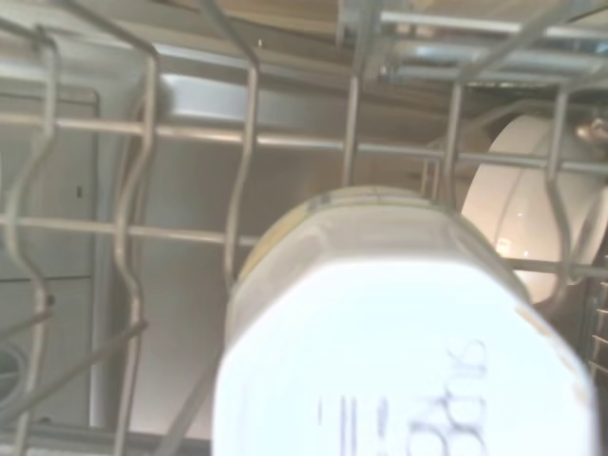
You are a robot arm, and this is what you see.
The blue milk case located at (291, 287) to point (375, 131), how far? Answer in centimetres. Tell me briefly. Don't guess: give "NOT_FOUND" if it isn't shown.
NOT_FOUND

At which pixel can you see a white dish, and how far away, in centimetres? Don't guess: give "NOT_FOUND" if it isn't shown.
(519, 209), 39.2 cm

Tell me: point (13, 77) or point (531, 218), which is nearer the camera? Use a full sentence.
Comparing how far point (13, 77) and point (531, 218) are from the camera, the nearer is point (13, 77).

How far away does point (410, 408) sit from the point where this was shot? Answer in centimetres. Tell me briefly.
The camera's distance to point (410, 408) comes out to 9.4 cm.

